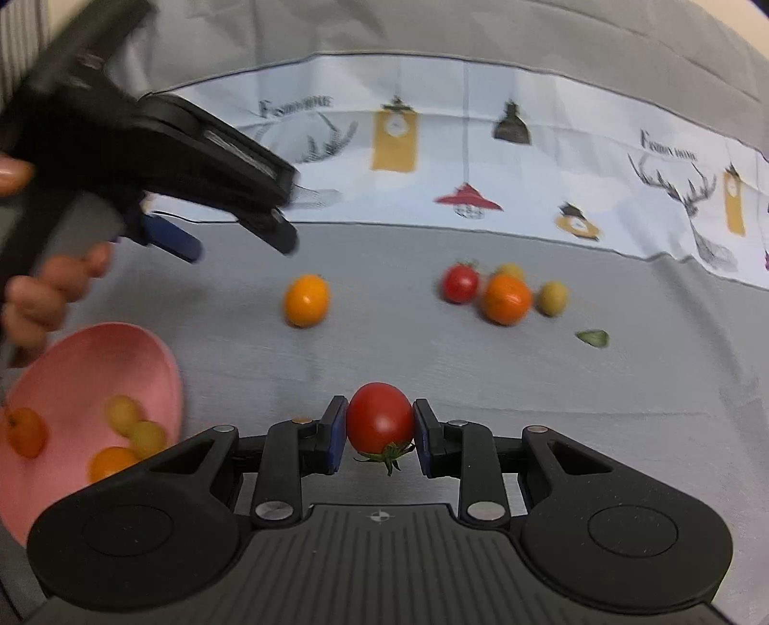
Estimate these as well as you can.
The tomato located at (460, 281) width?
=> ~3.1 cm.
What depth would a depth sensor at the camera report for the pink plate?
=> ~23.9 cm.
Is the deer-print sheet farther from the camera than the small green leaf located at (594, 337), or is it the other way around?
=> The deer-print sheet.
